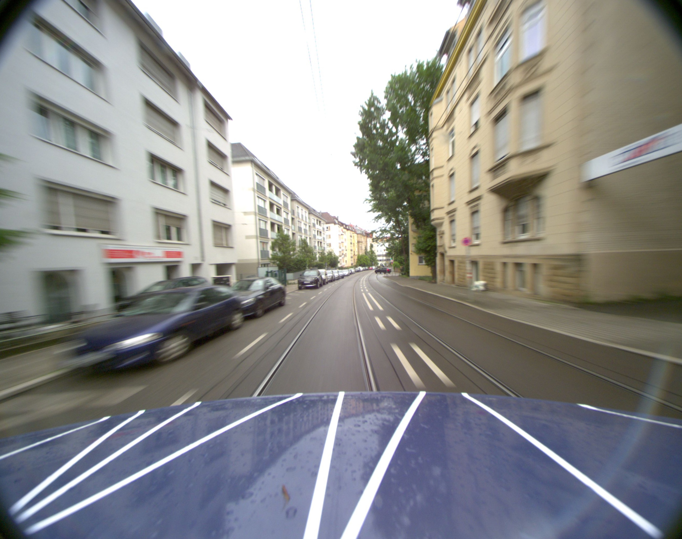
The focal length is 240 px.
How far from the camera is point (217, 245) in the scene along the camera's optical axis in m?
18.6

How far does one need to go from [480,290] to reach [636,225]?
680 centimetres

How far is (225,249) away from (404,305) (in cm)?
1494

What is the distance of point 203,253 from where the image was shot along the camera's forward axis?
16.8 m

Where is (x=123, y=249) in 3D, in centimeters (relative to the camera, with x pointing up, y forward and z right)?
(102, 1095, -1000)

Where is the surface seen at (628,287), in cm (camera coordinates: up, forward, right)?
(-51, 831, 994)

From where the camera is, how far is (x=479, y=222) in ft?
50.5

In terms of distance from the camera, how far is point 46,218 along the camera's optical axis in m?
8.56

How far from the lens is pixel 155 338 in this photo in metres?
4.21

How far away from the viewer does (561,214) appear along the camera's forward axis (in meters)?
8.88

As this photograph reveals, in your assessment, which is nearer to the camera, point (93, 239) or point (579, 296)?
point (579, 296)

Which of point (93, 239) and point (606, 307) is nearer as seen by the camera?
point (606, 307)

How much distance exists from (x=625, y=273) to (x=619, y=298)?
89 cm

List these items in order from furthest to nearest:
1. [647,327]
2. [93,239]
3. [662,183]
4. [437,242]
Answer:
1. [437,242]
2. [93,239]
3. [662,183]
4. [647,327]

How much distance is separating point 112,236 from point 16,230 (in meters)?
3.36

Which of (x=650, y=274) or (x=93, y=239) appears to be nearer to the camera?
(x=650, y=274)

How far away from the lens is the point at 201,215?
16.6m

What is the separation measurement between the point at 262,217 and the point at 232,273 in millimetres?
12220

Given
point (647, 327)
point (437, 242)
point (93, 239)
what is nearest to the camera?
point (647, 327)

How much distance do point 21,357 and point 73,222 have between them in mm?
6701

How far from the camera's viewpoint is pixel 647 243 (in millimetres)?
8260

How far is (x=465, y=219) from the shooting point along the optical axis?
16926 millimetres

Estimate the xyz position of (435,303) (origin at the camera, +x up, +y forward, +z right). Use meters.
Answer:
(-1.51, 11.51, 4.45)
